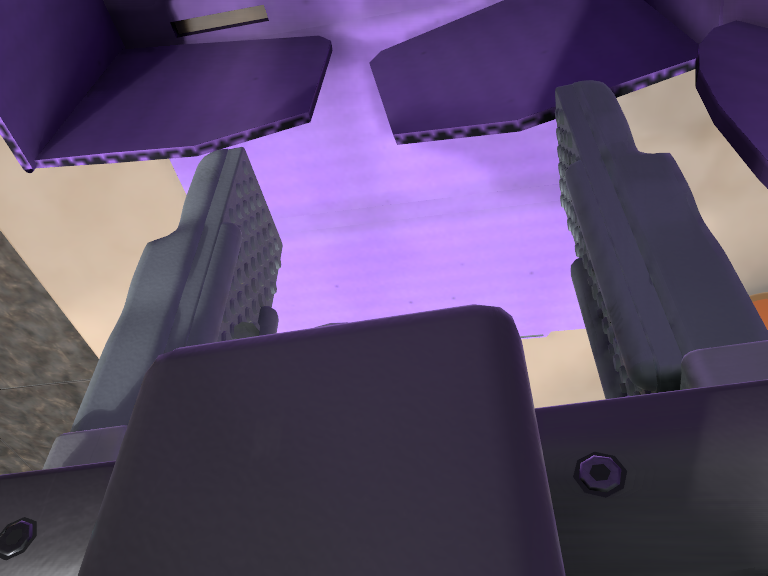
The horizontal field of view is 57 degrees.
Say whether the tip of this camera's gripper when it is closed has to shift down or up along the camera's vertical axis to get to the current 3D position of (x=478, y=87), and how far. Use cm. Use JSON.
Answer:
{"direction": "up", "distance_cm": 2.0}

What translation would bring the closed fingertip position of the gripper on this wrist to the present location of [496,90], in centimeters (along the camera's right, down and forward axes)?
(2.0, -1.8, 0.1)

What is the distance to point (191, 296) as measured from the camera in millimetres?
117

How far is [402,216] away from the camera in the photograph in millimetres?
249

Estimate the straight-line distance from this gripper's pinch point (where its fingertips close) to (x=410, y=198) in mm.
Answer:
88

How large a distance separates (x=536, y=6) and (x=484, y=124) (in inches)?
1.94

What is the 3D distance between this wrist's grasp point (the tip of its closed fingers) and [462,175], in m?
0.083

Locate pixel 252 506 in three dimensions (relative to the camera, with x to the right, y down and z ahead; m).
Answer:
(-0.009, 0.014, 0.047)

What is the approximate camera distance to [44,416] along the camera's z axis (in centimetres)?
176.7

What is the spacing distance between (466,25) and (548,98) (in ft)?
0.158

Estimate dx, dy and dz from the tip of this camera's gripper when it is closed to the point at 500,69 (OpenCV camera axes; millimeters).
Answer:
(22, -25, 7)

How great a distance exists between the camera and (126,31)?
211mm

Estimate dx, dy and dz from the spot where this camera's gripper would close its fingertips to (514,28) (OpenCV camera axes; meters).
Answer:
(0.027, -0.038, 0.018)

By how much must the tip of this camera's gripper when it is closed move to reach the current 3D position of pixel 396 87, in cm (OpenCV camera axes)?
(-0.2, -2.4, 1.8)

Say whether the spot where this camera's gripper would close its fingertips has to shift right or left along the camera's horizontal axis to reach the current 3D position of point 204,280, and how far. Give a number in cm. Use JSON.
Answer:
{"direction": "left", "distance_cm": 3.5}

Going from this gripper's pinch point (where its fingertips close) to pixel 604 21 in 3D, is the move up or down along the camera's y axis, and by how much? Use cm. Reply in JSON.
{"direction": "up", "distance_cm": 3.5}

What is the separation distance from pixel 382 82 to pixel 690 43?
0.233 feet

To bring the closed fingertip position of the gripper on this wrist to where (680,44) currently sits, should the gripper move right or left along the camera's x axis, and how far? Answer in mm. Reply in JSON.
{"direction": "right", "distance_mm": 55}

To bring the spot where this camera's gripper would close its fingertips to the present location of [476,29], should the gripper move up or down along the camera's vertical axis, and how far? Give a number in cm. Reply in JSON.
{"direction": "up", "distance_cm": 4.0}

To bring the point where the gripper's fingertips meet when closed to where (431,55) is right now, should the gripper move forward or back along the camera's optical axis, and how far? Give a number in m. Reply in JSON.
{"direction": "forward", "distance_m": 0.023}
